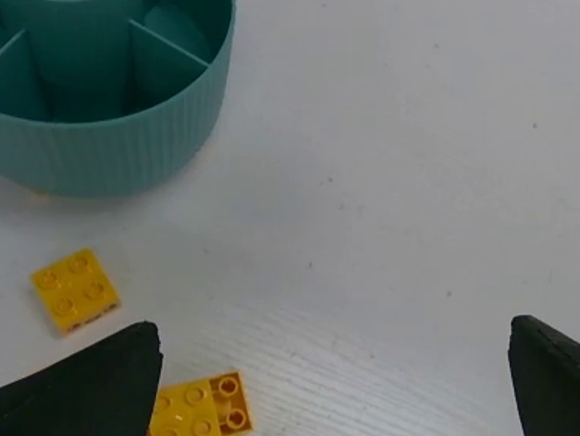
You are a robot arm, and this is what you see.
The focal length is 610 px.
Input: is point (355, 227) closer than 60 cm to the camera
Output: Yes.
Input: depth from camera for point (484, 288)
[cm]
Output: Approximately 36.6 cm.
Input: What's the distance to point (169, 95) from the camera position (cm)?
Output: Roughly 31.5 cm.
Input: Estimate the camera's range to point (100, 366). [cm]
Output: 11.8 cm from the camera.
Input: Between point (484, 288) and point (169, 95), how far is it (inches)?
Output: I get 8.5 in.
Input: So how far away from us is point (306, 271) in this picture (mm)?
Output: That's 352 mm.
